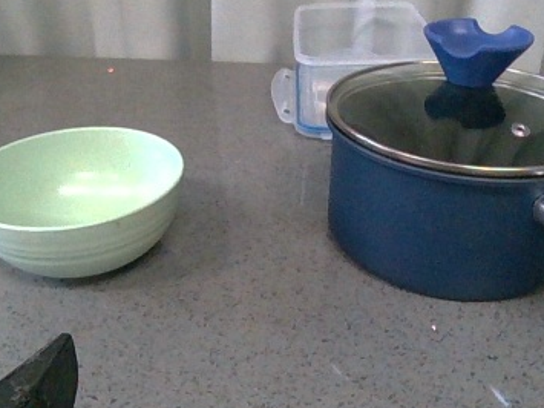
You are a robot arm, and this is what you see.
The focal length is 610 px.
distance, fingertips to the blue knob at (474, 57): 27 cm
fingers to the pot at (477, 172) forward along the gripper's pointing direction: 20 cm
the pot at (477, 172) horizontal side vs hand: Right
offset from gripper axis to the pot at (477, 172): 10 cm right and 6 cm down
